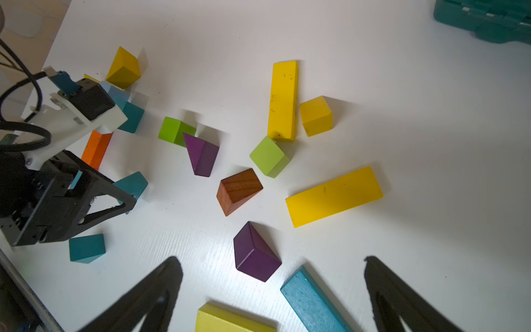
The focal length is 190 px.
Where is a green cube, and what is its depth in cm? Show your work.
Pixel: (268, 156)
Endpoints: (258, 168), (279, 148)
Size in the image = sqrt((279 - 258)**2 + (168 - 148)**2) = 29 px
True size ~ 3.0 cm
Depth = focal length * true size / size in the image = 190 * 3.0 / 29 = 19.7 cm
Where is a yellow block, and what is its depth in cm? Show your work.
Pixel: (354, 189)
Endpoints: (289, 213), (376, 181)
Size in the image = sqrt((376 - 289)**2 + (213 - 181)**2) = 93 px
True size ~ 8.9 cm
Depth = focal length * true size / size in the image = 190 * 8.9 / 93 = 18.2 cm
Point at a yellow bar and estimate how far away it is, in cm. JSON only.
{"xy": [216, 319], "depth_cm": 20.2}
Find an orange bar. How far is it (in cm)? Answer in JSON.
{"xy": [98, 141], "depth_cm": 31.2}
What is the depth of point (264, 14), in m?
0.267
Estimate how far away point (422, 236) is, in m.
0.172
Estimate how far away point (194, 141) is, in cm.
23.0
